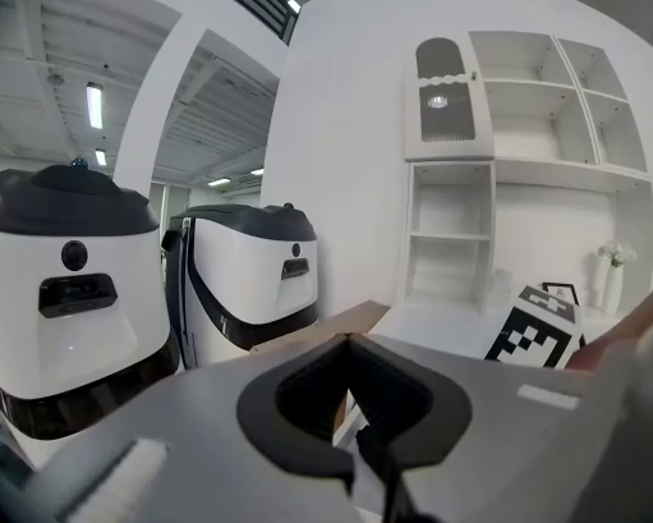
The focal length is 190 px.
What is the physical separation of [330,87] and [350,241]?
41.87 inches

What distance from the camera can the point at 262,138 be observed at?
292.2cm

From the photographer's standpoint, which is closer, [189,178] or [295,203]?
[295,203]

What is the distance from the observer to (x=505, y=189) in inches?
22.25

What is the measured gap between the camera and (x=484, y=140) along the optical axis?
0.413m

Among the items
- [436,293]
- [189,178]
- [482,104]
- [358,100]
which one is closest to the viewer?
[482,104]

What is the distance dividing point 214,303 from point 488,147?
101.5cm

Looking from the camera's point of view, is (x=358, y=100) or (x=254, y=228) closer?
(x=254, y=228)

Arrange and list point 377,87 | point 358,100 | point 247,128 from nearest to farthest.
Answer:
point 377,87 → point 358,100 → point 247,128

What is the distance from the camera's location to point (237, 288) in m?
0.598

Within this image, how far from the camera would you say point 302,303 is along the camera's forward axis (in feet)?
2.659

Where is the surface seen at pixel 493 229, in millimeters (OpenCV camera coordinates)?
(501, -87, 450)

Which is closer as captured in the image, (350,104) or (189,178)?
(350,104)

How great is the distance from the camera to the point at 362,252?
0.959 metres

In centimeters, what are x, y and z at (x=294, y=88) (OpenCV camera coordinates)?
(-29.6, -136.9, 120.3)

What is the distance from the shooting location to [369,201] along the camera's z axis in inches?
35.86

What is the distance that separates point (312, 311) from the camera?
0.896m

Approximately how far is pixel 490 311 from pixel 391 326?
406 mm

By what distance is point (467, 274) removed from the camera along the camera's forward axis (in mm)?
681

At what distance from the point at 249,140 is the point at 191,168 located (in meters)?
2.430

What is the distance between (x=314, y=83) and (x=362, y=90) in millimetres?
463

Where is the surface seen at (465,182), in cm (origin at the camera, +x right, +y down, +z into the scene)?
(56.8, -31.9, 62.8)

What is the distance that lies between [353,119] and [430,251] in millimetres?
847
